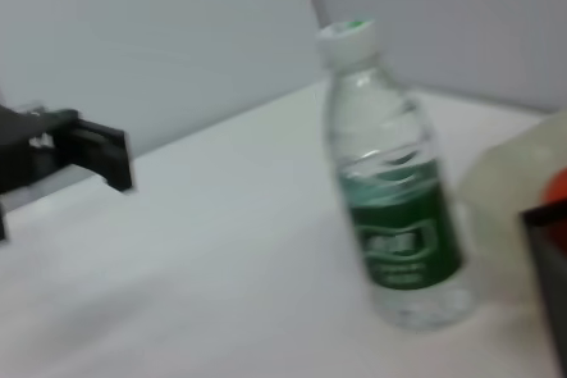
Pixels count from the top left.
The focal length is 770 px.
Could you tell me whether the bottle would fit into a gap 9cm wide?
yes
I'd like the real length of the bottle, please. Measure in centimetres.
~18.5cm
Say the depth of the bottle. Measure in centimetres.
~42.1cm
